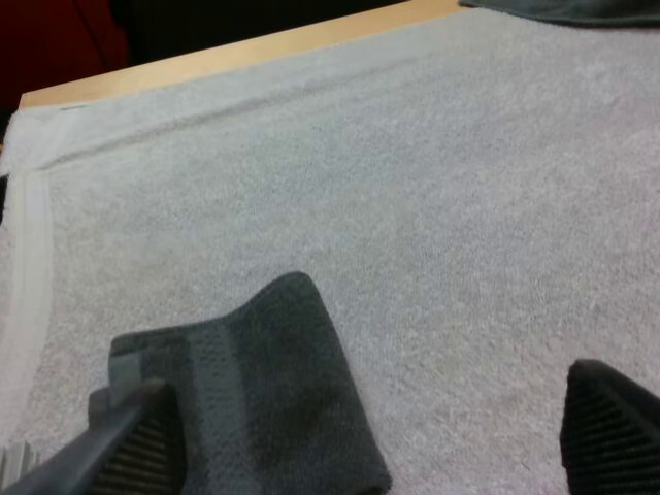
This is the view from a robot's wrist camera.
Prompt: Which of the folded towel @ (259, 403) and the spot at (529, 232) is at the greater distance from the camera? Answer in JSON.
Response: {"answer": "spot at (529, 232)"}

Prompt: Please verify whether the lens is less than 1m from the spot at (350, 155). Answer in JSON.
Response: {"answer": true}

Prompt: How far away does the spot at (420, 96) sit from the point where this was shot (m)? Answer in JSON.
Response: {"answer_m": 0.520}

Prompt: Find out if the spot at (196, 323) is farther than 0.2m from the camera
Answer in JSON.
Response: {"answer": true}

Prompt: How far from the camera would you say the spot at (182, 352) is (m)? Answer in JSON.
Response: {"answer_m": 0.353}

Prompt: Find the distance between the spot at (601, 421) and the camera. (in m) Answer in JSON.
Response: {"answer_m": 0.087}

